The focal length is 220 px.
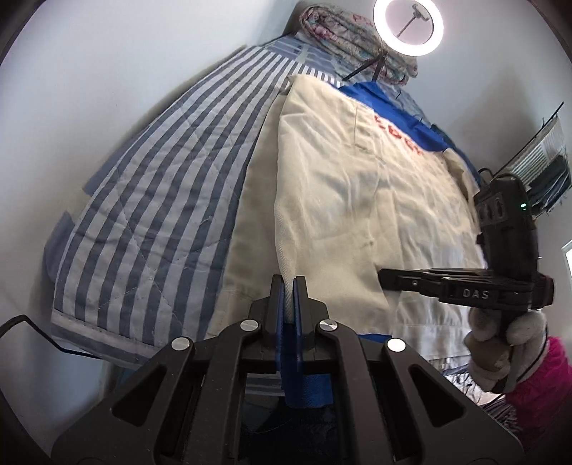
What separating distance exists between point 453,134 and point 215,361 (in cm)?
240.4

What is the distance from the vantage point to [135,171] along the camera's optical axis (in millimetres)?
188

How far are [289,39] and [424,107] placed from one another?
1.35 metres

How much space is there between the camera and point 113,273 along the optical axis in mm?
141

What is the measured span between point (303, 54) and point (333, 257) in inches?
33.53

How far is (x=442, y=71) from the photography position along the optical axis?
3.637 feet

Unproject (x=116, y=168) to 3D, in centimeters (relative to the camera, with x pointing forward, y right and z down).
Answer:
(17.9, -18.1, -6.4)

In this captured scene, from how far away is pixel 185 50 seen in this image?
23.0 centimetres

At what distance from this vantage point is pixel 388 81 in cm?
100.2

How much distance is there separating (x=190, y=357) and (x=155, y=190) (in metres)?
0.18

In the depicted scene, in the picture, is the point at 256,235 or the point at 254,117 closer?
the point at 256,235

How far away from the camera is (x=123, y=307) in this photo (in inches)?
5.24

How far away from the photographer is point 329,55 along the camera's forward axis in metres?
0.87

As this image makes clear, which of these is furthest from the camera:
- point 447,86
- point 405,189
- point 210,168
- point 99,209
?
point 447,86

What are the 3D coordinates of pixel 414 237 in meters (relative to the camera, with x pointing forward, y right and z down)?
(0.306, 0.205, 0.014)

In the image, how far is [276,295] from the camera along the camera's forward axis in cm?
10.3

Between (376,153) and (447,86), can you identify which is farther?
(447,86)
